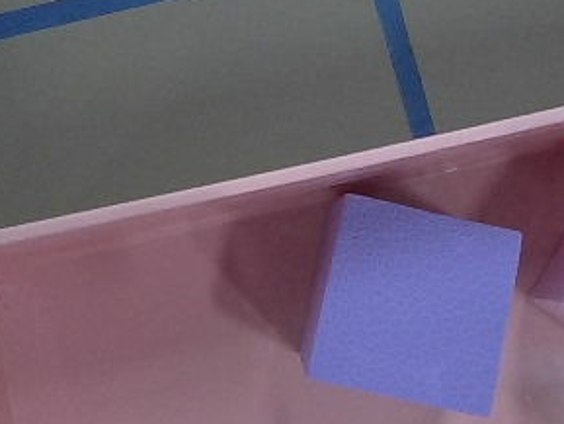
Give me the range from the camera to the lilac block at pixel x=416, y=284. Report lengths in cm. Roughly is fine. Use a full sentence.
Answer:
Relative to the camera, the lilac block at pixel x=416, y=284 sits at a depth of 30 centimeters.
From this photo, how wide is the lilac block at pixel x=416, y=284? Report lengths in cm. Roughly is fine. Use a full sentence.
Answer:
The physical width of the lilac block at pixel x=416, y=284 comes out to 6 centimeters.
